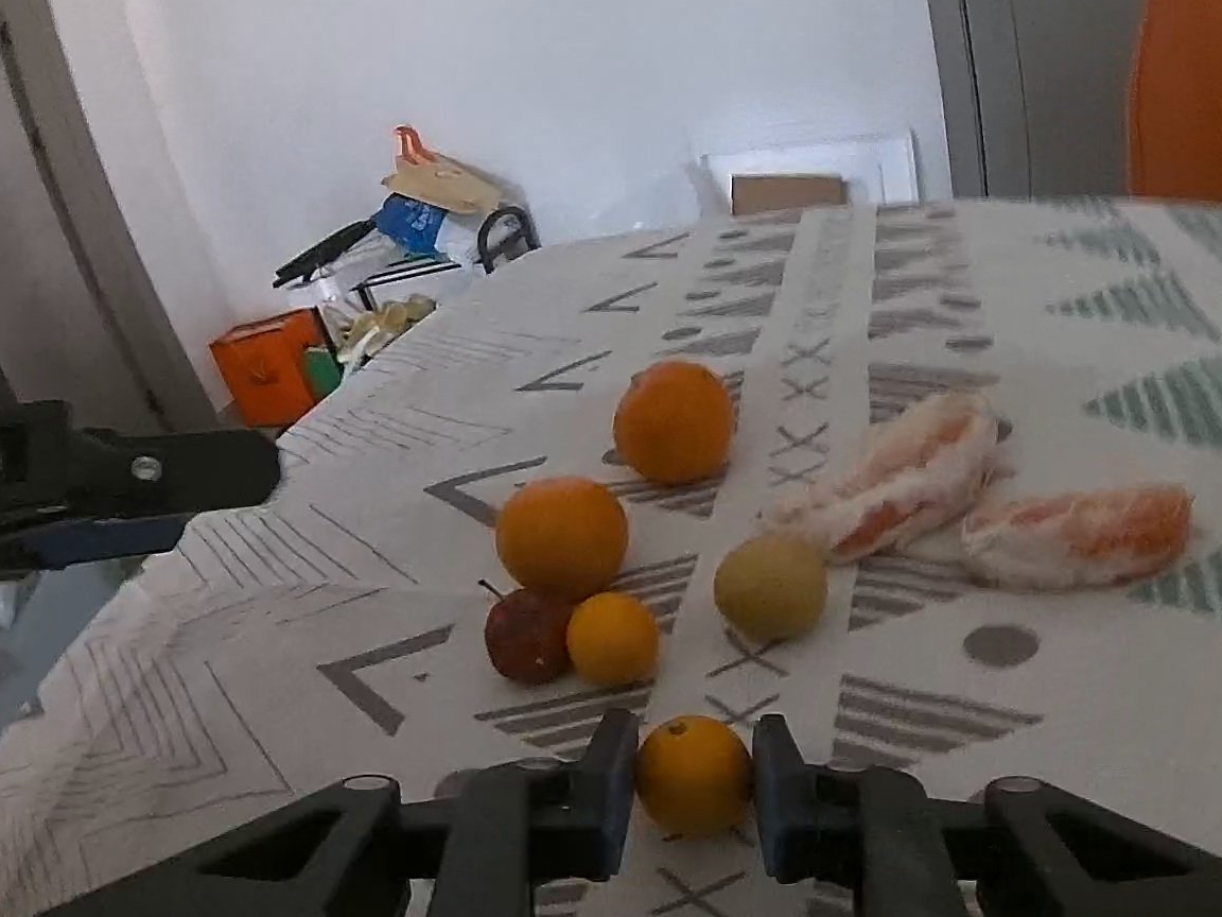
**how wide would u say the green fruit located at column 769, row 586 is**
Approx. 2.9 cm

**I want the one farther from the camera, the green fruit located at column 769, row 586 or the small orange.**
The green fruit

**When you look at this picture and think about how far things are from the camera, which would you say is nearer, the red fruit located at column 525, row 636 or the patterned tablecloth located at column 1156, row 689?**
The patterned tablecloth

